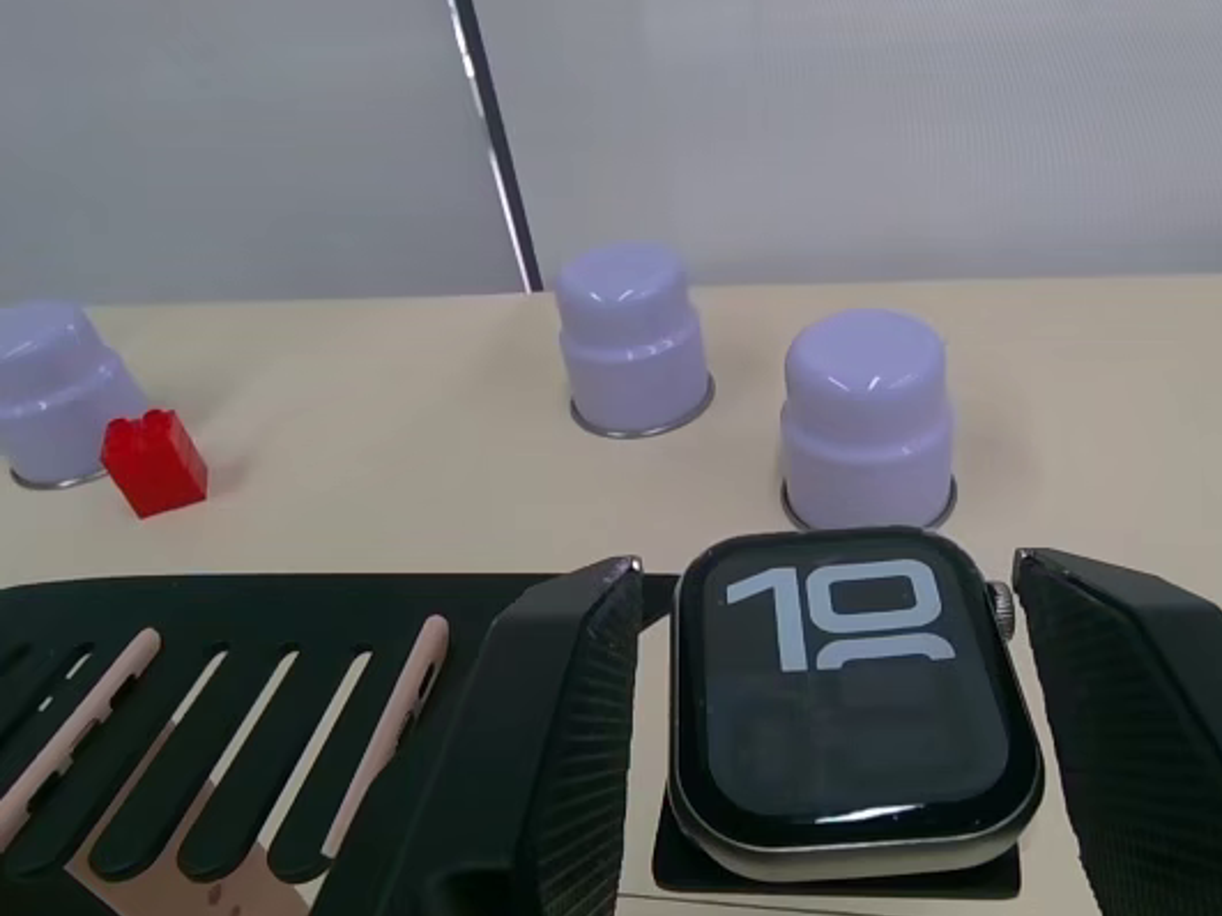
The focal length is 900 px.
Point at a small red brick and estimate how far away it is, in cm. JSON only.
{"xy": [153, 459], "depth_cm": 42.2}
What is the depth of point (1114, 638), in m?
0.080
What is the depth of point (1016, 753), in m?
0.080
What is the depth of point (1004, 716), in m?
0.082
